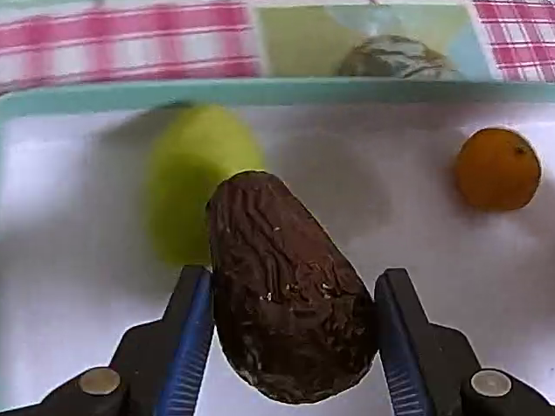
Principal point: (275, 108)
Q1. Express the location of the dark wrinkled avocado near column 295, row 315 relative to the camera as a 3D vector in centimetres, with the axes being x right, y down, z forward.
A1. (0.2, 3.4, 10.1)

